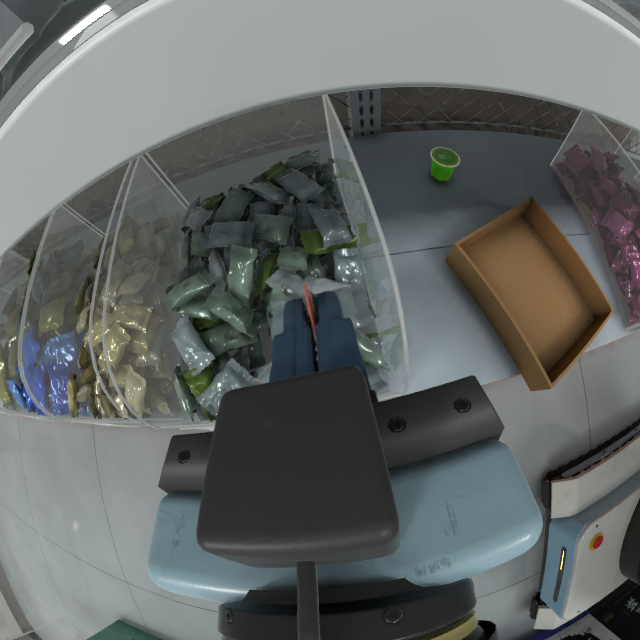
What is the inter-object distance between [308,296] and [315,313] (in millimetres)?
11

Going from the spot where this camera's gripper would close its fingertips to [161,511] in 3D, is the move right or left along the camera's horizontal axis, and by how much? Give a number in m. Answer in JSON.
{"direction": "left", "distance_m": 0.040}

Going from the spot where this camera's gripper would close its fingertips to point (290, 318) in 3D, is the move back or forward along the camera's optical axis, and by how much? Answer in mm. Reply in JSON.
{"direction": "back", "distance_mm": 23}

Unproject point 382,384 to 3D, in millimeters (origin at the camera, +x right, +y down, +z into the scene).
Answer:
(58, 60, 255)

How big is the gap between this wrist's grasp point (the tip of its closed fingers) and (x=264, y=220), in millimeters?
190

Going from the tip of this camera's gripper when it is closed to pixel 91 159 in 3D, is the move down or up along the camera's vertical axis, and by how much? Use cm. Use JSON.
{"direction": "up", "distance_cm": 1.9}

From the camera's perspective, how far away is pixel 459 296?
0.32 meters

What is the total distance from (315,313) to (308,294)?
0.01 m

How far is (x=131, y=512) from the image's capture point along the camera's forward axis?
0.63 meters

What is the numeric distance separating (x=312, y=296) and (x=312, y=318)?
1.8cm

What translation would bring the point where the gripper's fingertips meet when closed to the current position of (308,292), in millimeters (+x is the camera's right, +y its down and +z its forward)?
(-3, -11, -20)

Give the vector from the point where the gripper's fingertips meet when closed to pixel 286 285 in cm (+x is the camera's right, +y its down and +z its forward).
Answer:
(-3.2, -3.3, 13.0)

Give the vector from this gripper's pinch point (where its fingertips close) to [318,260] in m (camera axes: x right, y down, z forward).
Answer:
(0.001, -0.063, 0.149)

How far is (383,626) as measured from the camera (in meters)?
0.03

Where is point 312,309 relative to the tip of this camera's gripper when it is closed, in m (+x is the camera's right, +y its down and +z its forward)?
(-0.001, -0.003, -0.019)

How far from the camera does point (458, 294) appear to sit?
31.9cm

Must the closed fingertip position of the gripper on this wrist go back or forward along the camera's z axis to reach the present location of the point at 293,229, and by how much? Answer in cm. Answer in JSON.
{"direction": "forward", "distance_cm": 15.1}

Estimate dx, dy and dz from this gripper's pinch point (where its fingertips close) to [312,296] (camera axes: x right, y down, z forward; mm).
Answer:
(-1, -10, -14)

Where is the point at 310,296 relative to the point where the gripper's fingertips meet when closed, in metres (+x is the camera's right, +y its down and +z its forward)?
(-0.002, -0.010, -0.017)

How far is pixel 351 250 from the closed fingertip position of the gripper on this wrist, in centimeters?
16.0
